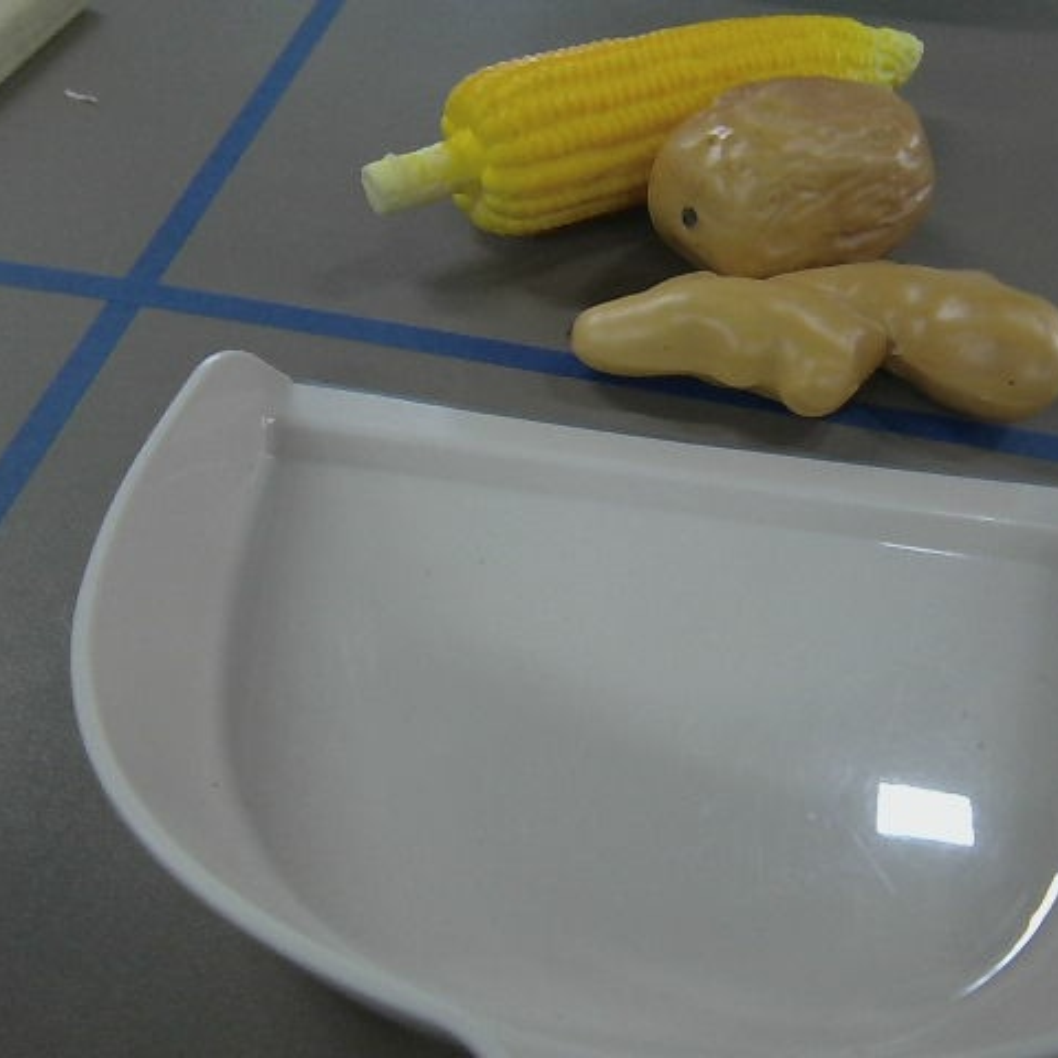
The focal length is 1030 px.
(1) Moving the brown potato seen at 796,175 toward the yellow corn cob seen at 552,137: is that a move to the left or to the right in this view?
Solution: Left
(2) Is the brown potato seen at 796,175 narrow enough to grasp if the fingers open to 8 cm?
Solution: Yes
